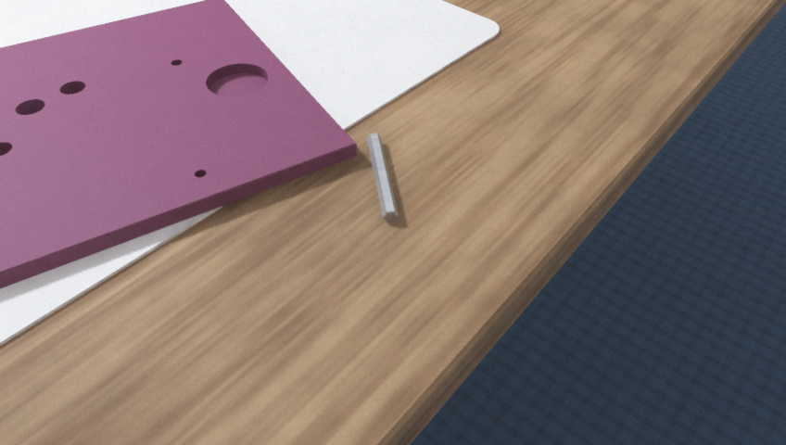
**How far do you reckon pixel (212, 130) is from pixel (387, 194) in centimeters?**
10 cm.

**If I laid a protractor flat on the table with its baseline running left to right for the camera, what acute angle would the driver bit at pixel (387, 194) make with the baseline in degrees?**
81 deg.

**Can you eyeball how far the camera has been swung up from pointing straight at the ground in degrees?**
44 deg.

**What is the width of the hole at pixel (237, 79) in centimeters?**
4 cm.

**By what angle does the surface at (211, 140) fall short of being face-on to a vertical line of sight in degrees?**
0 deg.

